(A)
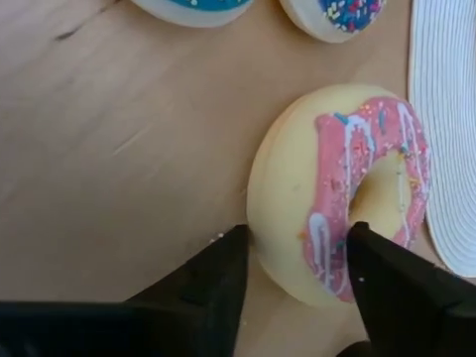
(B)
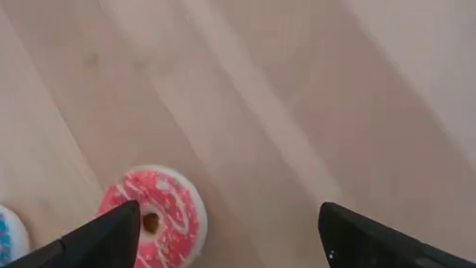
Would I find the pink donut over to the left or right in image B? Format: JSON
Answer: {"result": "left"}
